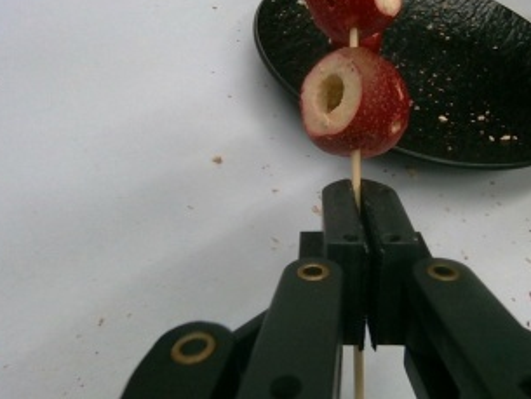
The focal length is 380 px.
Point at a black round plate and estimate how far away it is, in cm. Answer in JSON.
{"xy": [500, 98], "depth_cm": 23.2}
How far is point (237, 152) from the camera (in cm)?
18.6
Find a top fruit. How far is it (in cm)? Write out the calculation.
Position in the image: (350, 4)
Edges: (312, 12), (397, 12)
Size in pixels = 397 − 312 = 85 px
True size ≈ 2.3 cm
Depth = focal length × true size / size in pixels = 380 × 2.3 / 85 = 10.3 cm
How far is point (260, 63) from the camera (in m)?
0.233
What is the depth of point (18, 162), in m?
0.163
